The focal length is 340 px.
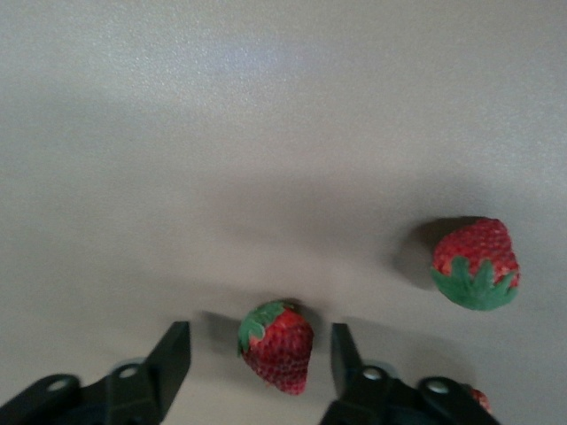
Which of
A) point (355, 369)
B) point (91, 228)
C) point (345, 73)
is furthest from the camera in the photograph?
point (91, 228)

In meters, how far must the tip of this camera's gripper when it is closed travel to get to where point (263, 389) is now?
0.031

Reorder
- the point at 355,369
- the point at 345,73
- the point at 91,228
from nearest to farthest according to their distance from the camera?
1. the point at 355,369
2. the point at 345,73
3. the point at 91,228

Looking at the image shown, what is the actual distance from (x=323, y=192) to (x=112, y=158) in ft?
0.310

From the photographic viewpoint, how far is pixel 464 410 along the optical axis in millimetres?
94

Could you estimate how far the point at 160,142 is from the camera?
0.487 ft

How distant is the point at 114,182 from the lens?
15.4 cm

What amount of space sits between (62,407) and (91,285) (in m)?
0.079

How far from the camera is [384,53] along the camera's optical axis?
134 mm

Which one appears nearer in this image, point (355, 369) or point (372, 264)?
point (355, 369)

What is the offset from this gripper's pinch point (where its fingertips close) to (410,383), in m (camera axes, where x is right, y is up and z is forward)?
(0.072, -0.023, 0.002)

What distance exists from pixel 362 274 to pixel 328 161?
5.4 centimetres

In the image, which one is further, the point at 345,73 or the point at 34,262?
the point at 34,262

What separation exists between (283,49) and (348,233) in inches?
3.19

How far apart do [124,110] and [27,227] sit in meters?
0.076

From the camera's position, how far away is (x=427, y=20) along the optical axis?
13.0 centimetres

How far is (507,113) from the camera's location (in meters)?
0.135

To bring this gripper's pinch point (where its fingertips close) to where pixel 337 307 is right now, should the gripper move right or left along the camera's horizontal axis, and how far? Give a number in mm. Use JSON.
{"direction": "right", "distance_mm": 35}

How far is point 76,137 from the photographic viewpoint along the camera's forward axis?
151 millimetres

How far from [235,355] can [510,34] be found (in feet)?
0.597

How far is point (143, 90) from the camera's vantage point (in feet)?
0.472

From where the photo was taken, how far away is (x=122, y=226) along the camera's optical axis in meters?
0.158

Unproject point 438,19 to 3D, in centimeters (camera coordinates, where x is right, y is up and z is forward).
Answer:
(5.8, 7.4, 13.0)

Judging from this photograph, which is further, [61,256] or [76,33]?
[61,256]

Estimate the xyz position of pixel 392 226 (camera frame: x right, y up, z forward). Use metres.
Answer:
(0.047, -0.005, 0.149)

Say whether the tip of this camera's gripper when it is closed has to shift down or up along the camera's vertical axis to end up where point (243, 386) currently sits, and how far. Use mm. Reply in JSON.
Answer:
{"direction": "down", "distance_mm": 28}

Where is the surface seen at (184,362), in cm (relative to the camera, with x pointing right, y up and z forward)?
(-4.4, -6.5, 14.9)
